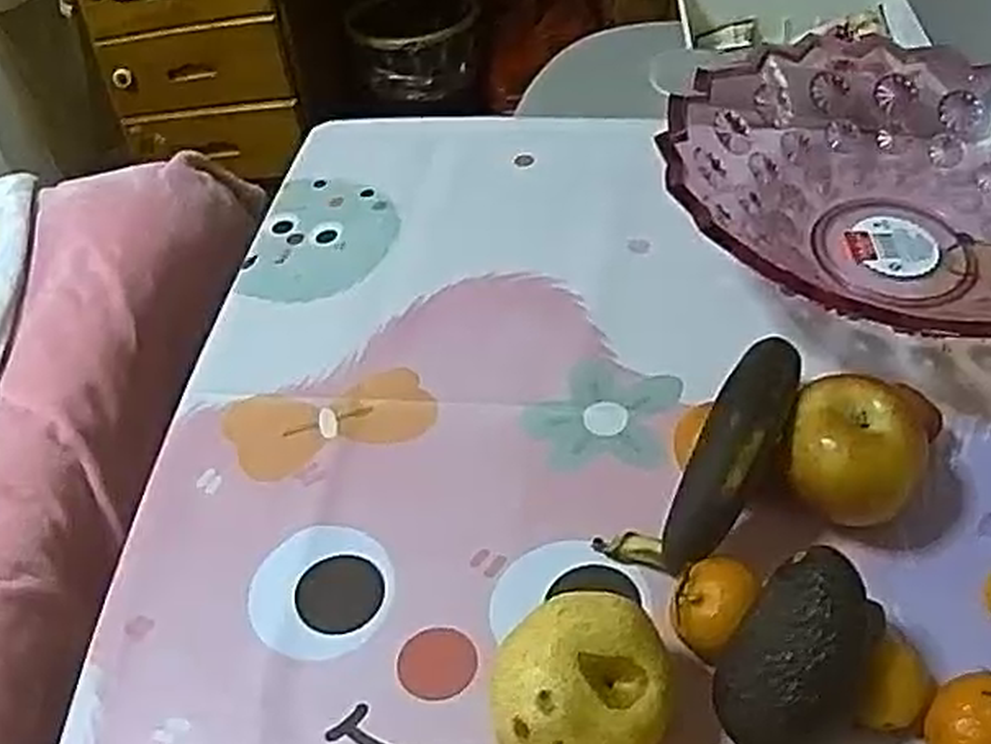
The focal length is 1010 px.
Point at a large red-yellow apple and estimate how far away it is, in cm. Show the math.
Position in the image: (854, 453)
Edges: (844, 527), (872, 377)
Apparent size = sqrt((872 - 844)^2 + (527 - 377)^2) = 153 px
Real size: about 6.5 cm
Depth = focal length * real size / apparent size = 1010 * 6.5 / 153 = 42.9 cm
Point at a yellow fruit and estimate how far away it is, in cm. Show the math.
Position in the image: (582, 675)
Edges: (490, 691), (670, 691)
Apparent size = 670 - 490 = 180 px
Real size: about 6.4 cm
Depth = focal length * real size / apparent size = 1010 * 6.4 / 180 = 35.9 cm
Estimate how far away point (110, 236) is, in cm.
77.2
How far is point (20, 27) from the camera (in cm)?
124.6
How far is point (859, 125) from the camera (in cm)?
58.6
